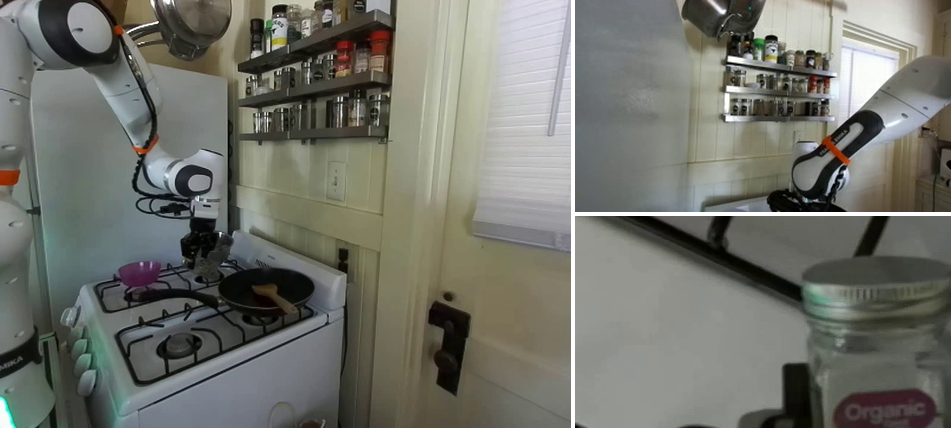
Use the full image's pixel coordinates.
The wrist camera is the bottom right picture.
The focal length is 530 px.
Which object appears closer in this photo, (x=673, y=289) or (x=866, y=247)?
(x=866, y=247)

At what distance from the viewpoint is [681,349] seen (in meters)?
0.25

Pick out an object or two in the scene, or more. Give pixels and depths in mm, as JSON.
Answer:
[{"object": "spice jar", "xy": [880, 370], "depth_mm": 133}]

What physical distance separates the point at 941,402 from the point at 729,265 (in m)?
0.14

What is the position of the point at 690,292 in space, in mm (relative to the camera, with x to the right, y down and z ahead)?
(-34, -14, 250)

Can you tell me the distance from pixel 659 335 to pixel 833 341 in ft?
0.45

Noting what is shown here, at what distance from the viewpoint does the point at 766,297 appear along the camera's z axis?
0.25m

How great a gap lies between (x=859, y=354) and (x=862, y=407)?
0.044 ft

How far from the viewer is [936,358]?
0.439 ft

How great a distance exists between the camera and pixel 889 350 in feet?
0.44

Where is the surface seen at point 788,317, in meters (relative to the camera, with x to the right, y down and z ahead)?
(0.012, -0.002, 0.248)

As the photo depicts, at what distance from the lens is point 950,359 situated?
13.6 centimetres

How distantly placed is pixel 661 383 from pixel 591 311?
0.154 ft

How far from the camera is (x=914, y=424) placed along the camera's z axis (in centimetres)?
13.4

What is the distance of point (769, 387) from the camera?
25.3 centimetres

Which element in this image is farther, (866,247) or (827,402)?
(866,247)

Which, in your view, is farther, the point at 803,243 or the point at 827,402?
the point at 803,243

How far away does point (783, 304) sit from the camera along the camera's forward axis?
0.25 metres
